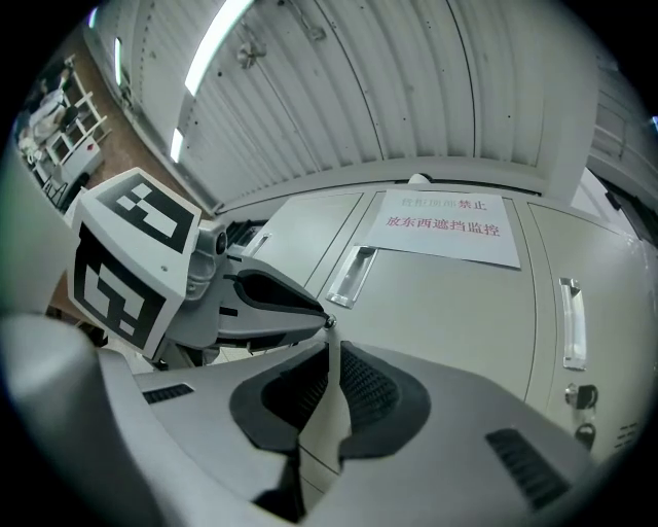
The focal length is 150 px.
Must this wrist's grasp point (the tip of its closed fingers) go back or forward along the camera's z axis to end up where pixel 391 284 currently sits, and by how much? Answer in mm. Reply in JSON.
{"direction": "forward", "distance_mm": 77}

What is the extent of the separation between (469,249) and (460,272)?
3.8 cm

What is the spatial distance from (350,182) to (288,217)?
115.2cm

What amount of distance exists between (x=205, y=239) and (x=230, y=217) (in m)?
4.511

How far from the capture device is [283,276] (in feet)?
0.541

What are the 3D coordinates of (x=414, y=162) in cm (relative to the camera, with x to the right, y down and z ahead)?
(65.2, -80.2, 101.8)

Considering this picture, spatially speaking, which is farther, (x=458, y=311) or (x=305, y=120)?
(x=305, y=120)

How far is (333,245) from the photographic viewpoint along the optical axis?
10.54 inches

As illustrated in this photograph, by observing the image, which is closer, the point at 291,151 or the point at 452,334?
the point at 452,334

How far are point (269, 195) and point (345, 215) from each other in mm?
2360

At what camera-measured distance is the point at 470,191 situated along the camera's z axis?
0.685 ft

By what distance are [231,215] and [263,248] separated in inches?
160.13

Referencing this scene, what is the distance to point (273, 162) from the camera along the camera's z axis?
1803mm

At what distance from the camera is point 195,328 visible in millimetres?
70

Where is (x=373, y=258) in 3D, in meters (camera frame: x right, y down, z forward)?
(0.059, -0.007, 0.216)

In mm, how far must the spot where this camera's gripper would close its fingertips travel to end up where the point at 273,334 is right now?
37

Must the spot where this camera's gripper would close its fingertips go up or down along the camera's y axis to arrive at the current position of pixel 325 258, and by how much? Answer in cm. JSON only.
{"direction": "up", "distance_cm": 6.1}

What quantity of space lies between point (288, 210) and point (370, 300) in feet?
1.237

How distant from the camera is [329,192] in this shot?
0.400 m

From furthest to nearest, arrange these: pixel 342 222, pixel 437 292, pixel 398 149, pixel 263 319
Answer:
pixel 398 149, pixel 342 222, pixel 437 292, pixel 263 319

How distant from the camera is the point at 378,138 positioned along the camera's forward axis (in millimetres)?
1060

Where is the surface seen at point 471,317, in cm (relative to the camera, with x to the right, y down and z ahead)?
(14.2, 5.5, 12.4)

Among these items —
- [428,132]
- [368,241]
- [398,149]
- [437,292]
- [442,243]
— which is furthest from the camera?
[398,149]

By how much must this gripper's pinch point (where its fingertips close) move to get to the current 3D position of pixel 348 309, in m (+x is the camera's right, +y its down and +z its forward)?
(0.027, 0.003, 0.081)

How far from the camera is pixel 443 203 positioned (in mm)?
220

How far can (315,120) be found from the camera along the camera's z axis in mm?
1130

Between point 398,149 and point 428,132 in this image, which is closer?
point 428,132
